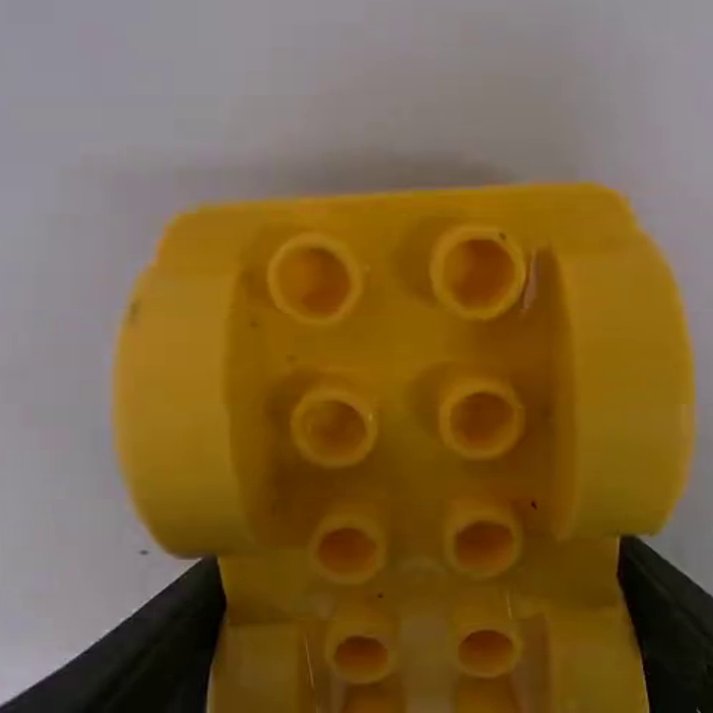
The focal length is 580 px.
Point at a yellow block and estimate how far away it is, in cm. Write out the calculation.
Location: (403, 340)
Endpoints: (118, 447), (691, 447)
Size in pixels = 691 - 118 = 573 px
Physical size ≈ 5.8 cm
Depth = focal length × physical size / size in pixels = 580 × 5.8 / 573 = 5.9 cm
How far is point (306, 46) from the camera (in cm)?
7.6
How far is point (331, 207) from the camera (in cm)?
6.1
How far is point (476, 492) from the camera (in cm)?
6.8
